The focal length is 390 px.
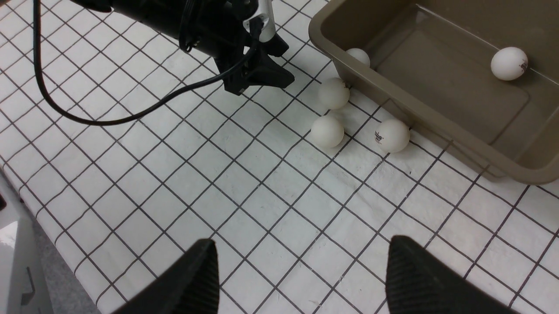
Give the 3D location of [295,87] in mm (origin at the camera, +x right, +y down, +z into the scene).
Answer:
(18, -84, 458)

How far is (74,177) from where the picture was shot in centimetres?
42.9

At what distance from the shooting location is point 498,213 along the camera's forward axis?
380mm

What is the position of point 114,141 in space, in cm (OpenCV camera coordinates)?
(-18.4, -2.1, 44.3)

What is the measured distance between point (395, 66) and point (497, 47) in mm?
118

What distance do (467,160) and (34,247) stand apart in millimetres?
456

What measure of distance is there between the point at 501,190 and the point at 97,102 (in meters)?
0.448

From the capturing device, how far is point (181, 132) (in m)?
0.440

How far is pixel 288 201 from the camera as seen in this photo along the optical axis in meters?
0.398

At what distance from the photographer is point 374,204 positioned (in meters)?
0.391

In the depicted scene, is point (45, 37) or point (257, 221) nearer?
point (257, 221)

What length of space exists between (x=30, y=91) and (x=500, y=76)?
1.795 ft

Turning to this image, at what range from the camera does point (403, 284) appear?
0.100m

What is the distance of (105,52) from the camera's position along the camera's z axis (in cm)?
49.7

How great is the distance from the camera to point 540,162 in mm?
353

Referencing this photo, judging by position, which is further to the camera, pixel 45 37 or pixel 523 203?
pixel 45 37

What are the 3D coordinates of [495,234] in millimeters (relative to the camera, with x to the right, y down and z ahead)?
(201, 69, 372)

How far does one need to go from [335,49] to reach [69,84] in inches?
12.64

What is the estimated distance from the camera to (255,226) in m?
0.390

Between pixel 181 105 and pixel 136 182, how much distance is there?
100 millimetres
